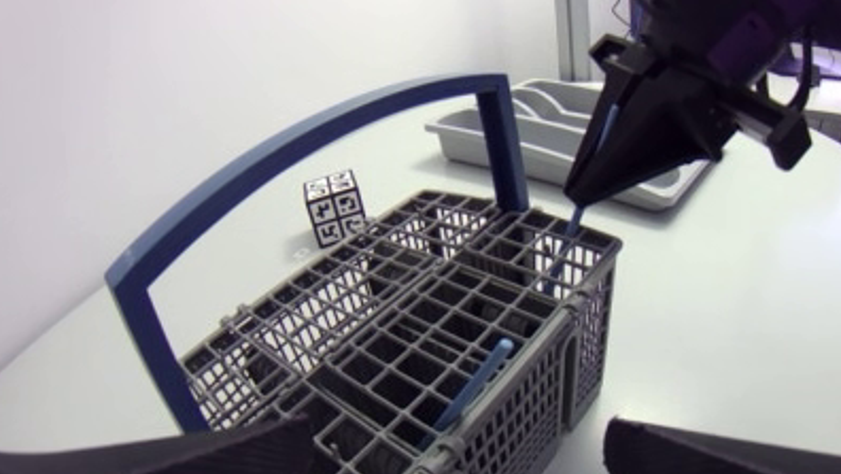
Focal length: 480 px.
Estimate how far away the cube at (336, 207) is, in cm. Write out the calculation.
Actual size ≈ 5.8 cm
Opposite edges: (310, 216), (361, 200)
Size in the image = √((361 - 310)² + (216 - 200)²) = 53 px
Depth = focal length · actual size / size in the image = 480 · 5.8 / 53 = 52.5 cm
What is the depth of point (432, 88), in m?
0.198
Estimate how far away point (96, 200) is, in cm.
52.2
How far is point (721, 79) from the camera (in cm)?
19.0
